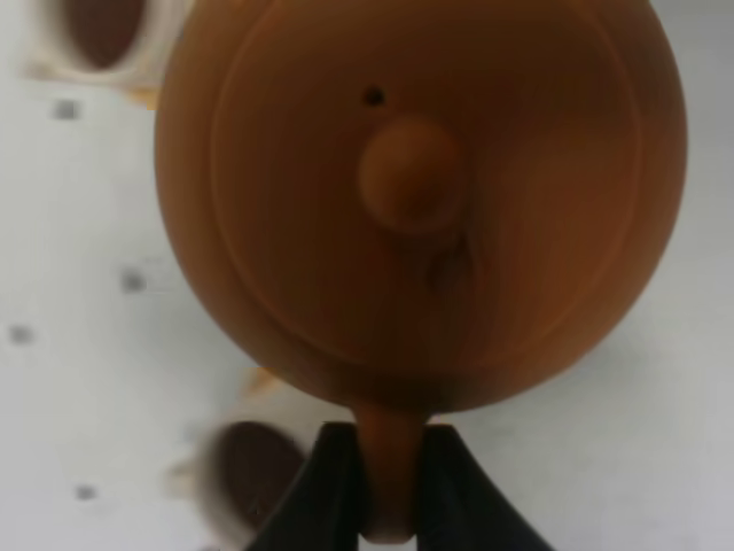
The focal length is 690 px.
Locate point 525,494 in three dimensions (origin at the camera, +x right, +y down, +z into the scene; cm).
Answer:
(5.0, 6.9, 22.8)

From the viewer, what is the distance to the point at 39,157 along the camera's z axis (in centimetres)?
28.3

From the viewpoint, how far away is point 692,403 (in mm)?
201

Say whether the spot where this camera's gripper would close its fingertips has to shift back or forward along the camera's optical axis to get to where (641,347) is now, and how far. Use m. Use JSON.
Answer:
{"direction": "forward", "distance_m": 0.079}

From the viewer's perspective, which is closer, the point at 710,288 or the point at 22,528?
the point at 710,288

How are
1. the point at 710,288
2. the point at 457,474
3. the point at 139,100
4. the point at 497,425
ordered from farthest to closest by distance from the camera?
the point at 139,100 → the point at 497,425 → the point at 710,288 → the point at 457,474

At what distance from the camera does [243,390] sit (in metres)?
0.266

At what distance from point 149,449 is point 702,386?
0.701ft

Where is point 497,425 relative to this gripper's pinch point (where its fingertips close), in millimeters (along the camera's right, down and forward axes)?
(37, 17, 103)

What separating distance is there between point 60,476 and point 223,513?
131mm

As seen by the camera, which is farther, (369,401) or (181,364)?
(181,364)

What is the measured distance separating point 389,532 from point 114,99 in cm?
21.1

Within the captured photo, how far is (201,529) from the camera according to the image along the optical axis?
29.2cm

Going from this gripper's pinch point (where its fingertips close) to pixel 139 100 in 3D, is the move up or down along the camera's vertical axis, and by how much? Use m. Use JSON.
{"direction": "up", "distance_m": 0.096}

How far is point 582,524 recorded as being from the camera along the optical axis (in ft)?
0.731

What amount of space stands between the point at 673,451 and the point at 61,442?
254mm

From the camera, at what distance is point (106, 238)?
0.911 feet

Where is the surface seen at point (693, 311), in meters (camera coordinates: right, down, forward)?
(0.089, 0.009, 0.195)

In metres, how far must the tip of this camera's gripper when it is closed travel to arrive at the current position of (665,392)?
0.114

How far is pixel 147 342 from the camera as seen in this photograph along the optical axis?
0.923 ft

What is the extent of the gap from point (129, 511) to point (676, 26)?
279 mm

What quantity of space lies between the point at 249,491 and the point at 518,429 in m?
0.091

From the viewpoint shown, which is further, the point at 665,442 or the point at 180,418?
the point at 180,418

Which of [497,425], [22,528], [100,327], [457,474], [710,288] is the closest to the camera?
[457,474]

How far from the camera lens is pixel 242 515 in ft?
0.762

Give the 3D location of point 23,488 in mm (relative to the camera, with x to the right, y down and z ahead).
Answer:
(-166, 99, 334)

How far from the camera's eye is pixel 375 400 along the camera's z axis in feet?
0.337
